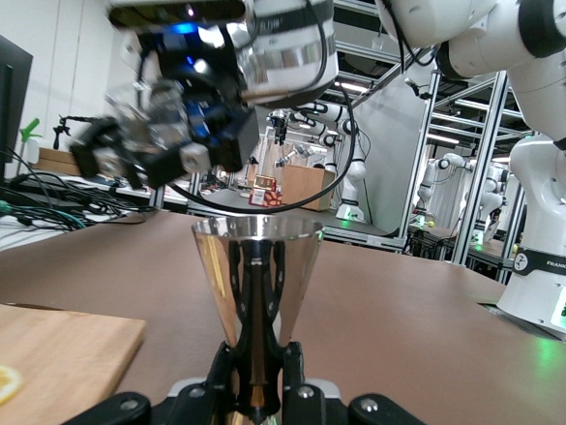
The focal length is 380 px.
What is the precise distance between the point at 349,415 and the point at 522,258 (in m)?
0.808

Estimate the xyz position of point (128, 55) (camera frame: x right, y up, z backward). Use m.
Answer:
(-0.113, 0.114, -0.275)

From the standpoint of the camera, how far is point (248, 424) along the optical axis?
0.127 metres

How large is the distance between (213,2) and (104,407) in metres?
0.213

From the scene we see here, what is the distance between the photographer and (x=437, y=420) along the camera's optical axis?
0.345m

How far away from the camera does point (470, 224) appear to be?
1444 mm

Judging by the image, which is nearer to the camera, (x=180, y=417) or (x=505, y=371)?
(x=180, y=417)

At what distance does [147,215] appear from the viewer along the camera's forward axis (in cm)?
121.3

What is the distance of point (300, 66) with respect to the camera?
29.2 centimetres

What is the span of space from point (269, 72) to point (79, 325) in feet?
0.973

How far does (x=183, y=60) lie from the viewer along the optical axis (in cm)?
26.4

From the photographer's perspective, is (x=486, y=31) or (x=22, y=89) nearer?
(x=486, y=31)

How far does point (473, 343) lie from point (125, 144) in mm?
581

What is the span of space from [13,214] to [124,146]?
0.714 metres

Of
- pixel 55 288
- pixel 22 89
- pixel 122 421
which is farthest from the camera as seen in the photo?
pixel 22 89

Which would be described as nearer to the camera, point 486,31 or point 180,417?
point 180,417

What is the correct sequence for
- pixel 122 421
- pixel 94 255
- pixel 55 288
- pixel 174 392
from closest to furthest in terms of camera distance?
1. pixel 122 421
2. pixel 174 392
3. pixel 55 288
4. pixel 94 255

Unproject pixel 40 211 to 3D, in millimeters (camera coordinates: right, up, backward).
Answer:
(-553, 2, -849)

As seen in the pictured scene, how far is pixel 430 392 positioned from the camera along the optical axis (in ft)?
1.307

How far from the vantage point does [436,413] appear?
35.7 centimetres

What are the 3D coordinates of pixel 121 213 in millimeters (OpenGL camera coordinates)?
(-507, -3, -1174)

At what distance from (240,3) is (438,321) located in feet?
2.037

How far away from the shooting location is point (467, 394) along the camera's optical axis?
1.344 feet
